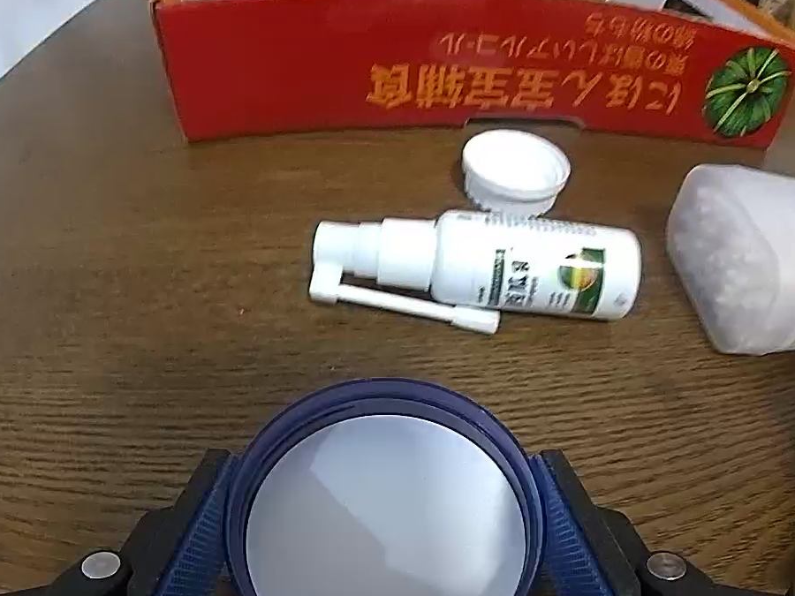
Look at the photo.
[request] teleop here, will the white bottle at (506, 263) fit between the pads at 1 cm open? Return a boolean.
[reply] false
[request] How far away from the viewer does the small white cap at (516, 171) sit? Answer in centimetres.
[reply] approximately 19.1 cm
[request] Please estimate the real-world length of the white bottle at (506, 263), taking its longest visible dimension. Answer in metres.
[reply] approximately 0.096 m
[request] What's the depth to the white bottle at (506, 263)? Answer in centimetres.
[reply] approximately 14.7 cm
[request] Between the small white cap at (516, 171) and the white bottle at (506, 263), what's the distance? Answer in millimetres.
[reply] approximately 61 mm
